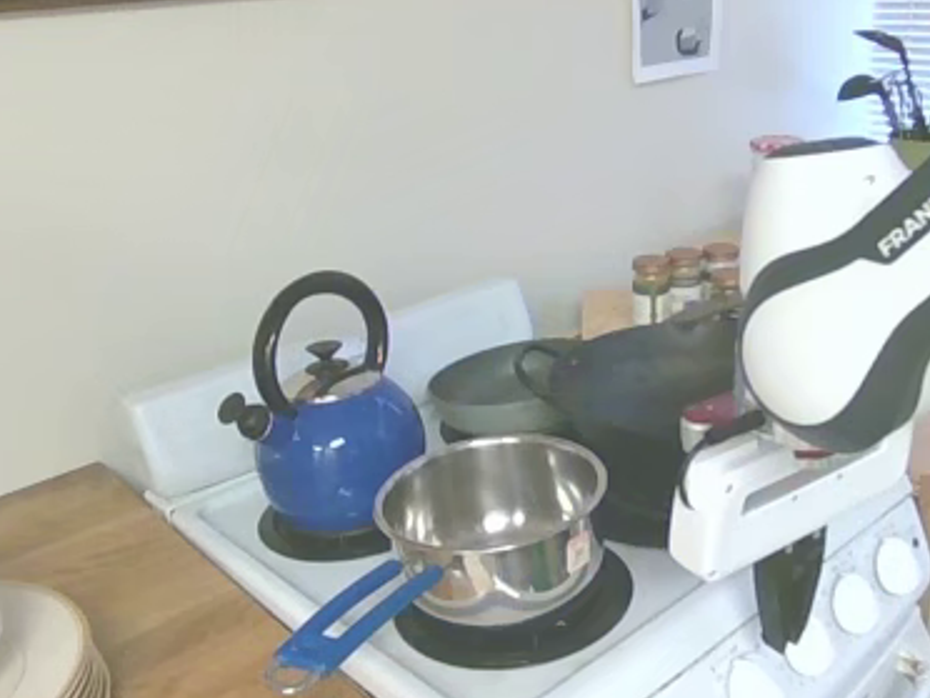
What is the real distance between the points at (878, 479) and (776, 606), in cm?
11.3
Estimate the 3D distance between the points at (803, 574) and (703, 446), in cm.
14.8
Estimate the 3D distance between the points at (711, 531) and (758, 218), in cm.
18.6
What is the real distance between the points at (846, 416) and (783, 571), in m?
0.232
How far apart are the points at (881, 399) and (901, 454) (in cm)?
26.3
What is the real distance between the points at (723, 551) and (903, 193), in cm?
26.2
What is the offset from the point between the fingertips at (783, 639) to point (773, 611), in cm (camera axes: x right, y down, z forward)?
-1.2, -2.4, -1.8
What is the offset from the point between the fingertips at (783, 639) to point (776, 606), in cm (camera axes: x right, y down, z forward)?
-1.1, -2.9, -2.3
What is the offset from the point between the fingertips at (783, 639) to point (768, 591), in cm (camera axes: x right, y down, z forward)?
-1.6, -3.9, -2.3
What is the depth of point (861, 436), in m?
0.457
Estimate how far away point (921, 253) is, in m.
0.408
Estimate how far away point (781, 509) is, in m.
0.616
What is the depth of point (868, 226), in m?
0.425
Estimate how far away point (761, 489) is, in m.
0.602
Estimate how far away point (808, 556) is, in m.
0.662
